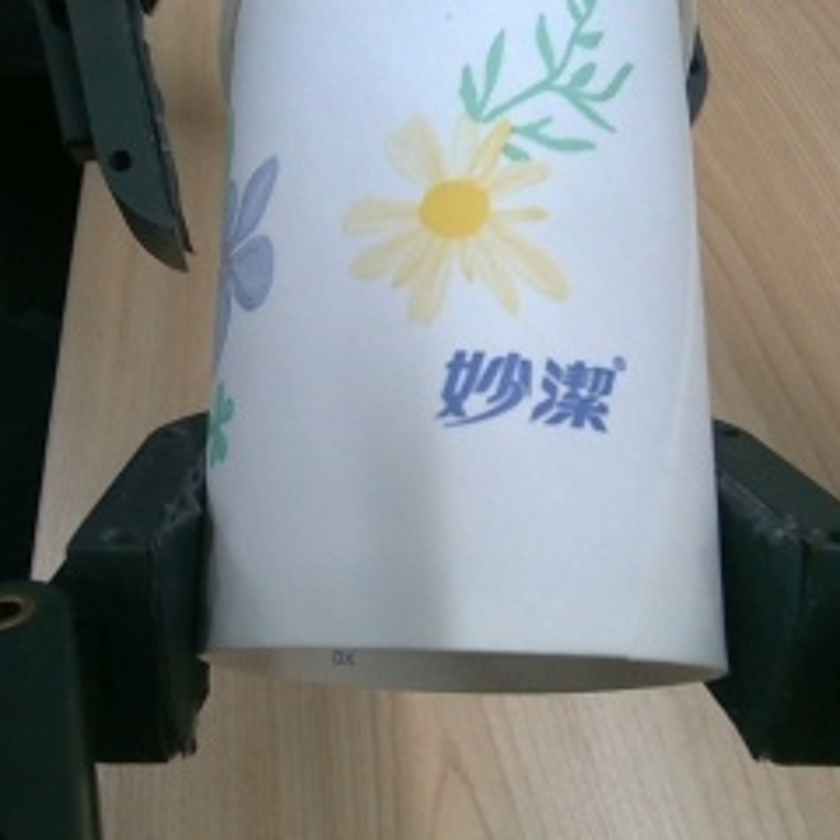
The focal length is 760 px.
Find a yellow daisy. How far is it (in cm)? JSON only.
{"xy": [442, 232], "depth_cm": 6.7}
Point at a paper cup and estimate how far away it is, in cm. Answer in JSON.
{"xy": [463, 460], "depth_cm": 6.5}
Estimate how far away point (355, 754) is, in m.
0.17
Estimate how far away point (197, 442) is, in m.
0.09
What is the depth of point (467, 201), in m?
0.07
